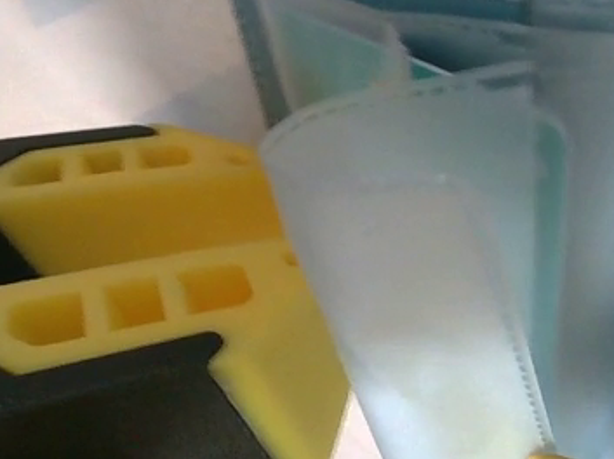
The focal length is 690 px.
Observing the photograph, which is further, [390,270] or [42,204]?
[42,204]

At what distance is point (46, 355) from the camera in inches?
3.40

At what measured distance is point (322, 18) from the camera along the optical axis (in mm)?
104

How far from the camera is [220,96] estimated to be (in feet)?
0.481

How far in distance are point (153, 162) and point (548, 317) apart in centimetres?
8.2

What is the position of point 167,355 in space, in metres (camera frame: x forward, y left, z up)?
(0.086, 0.018, -0.016)

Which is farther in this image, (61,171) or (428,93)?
(61,171)

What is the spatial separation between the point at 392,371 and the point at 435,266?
1.6 cm

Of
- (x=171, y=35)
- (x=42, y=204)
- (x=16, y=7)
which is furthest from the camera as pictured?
(x=16, y=7)

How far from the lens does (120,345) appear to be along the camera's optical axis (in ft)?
0.288

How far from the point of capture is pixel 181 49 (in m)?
0.148

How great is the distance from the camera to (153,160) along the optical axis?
0.138m

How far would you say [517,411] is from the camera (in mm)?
90

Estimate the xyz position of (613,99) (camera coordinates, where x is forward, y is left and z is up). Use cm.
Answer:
(7.4, -3.3, 1.4)

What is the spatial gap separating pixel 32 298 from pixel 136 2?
8.1 cm

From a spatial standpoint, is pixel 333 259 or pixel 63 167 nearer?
pixel 333 259

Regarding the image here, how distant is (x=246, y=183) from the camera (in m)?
0.129

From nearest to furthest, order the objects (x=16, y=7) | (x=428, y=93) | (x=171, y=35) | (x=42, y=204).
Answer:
(x=428, y=93), (x=42, y=204), (x=171, y=35), (x=16, y=7)

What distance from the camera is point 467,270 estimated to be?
0.082m

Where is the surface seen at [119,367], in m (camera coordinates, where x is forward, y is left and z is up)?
(0.084, 0.023, -0.017)

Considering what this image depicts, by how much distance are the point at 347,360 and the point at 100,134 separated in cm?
7.9

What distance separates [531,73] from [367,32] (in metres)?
0.028
